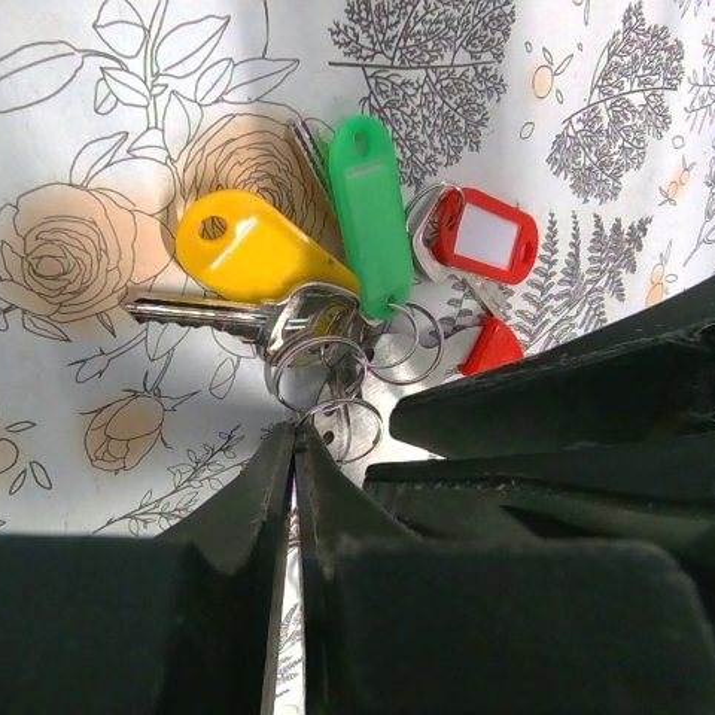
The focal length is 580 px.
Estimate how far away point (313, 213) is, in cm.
13.6
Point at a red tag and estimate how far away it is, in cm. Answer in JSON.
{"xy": [496, 349], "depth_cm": 18.2}
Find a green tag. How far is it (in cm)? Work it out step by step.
Position in the image: (361, 163)
Edge pixels: (354, 118), (387, 320)
Size in the image = √((387 - 354)² + (320 - 118)²) = 205 px
Physical size ≈ 4.9 cm
Depth = focal length · physical size / size in the image = 580 · 4.9 / 205 = 13.9 cm
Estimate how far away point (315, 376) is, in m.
0.150
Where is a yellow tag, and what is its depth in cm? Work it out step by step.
Position in the image: (255, 261)
Edge pixels: (232, 300), (294, 225)
Size in the image = √((294 - 232)² + (300 - 225)²) = 97 px
Physical size ≈ 2.1 cm
Depth = focal length · physical size / size in the image = 580 · 2.1 / 97 = 12.6 cm
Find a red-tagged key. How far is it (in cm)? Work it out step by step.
Position in the image: (486, 237)
Edge pixels: (476, 273), (498, 200)
Size in the image = √((498 - 476)² + (273 - 200)²) = 76 px
Physical size ≈ 2.2 cm
Depth = focal length · physical size / size in the image = 580 · 2.2 / 76 = 16.8 cm
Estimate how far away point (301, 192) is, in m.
0.132
